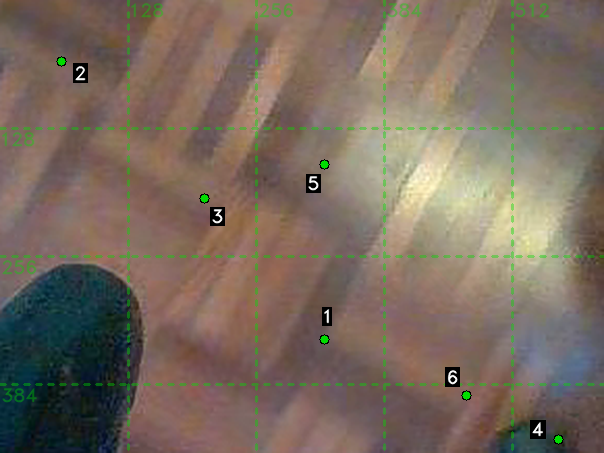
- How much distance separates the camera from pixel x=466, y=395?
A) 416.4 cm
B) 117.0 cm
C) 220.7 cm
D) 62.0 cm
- D
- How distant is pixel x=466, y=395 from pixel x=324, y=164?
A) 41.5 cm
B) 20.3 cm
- B
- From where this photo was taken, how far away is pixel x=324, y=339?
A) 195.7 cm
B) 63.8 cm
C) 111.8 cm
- B
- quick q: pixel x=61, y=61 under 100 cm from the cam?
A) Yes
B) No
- A
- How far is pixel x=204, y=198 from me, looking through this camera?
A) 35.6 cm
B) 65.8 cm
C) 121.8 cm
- B
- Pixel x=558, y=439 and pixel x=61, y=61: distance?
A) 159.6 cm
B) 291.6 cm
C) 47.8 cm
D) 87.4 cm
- C
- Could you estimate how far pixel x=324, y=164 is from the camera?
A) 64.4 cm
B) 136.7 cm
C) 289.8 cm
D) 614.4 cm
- A
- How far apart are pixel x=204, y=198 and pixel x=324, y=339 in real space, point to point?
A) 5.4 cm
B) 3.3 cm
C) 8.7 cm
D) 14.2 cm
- D
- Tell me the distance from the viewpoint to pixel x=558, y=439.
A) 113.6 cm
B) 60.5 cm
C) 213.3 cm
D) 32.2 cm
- B
